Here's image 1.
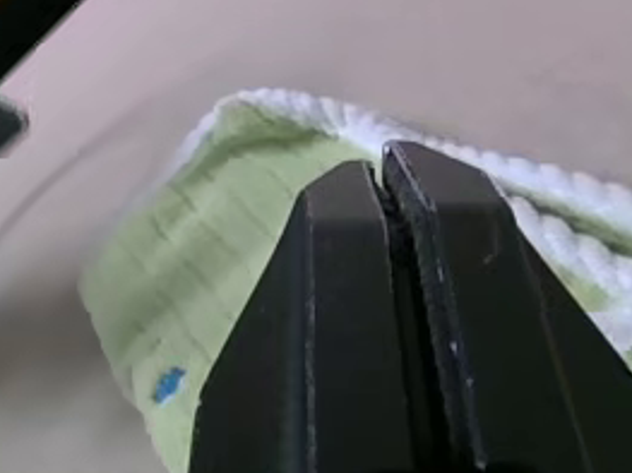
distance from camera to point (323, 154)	30 centimeters
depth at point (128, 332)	31 centimeters
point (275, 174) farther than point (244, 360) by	23 centimeters
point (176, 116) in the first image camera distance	42 centimeters
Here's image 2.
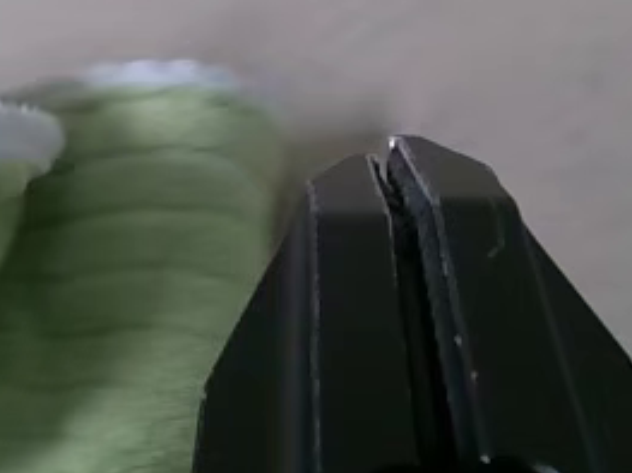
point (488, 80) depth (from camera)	21 centimeters
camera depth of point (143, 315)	18 centimeters
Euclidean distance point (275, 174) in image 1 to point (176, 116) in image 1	13 centimeters
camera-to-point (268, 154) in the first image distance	31 centimeters
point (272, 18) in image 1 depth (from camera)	43 centimeters
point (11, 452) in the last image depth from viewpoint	17 centimeters
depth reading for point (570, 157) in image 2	19 centimeters
